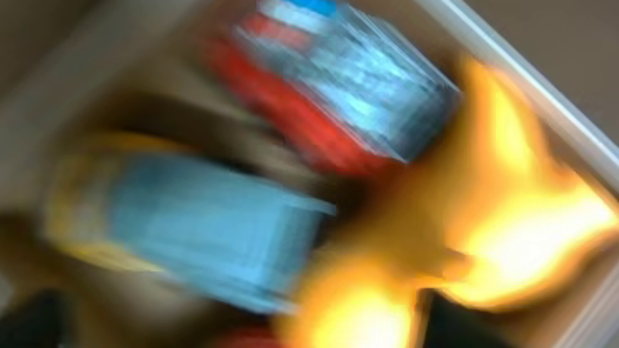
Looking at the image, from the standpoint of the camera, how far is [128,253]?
0.215 meters

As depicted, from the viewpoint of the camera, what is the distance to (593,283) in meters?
0.312

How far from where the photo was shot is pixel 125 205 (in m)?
0.214

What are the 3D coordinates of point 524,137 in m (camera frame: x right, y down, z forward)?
(0.091, -0.016, 0.247)

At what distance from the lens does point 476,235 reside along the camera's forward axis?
23.7cm

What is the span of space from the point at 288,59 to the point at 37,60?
5.76 inches

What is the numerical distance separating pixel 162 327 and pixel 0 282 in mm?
86

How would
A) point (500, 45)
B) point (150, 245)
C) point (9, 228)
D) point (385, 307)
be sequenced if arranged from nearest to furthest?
point (150, 245) < point (385, 307) < point (9, 228) < point (500, 45)

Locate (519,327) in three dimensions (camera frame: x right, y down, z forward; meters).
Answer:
(0.104, 0.076, 0.295)

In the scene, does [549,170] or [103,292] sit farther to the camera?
[103,292]

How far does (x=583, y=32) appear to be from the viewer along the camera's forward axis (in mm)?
331

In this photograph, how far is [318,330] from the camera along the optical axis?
0.786 ft

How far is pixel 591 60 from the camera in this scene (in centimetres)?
33.0

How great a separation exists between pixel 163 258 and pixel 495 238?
0.444 feet

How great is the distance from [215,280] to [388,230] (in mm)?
79

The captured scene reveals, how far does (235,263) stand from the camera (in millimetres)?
217

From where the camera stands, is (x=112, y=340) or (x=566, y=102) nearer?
(x=112, y=340)

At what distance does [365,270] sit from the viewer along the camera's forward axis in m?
0.239

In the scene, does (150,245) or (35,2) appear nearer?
(150,245)

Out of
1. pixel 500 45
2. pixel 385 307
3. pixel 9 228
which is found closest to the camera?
pixel 385 307

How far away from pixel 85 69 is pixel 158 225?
4.84 inches

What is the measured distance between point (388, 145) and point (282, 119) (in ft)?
0.171

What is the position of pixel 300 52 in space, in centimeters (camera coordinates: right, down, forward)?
(-0.4, -5.2, 23.0)
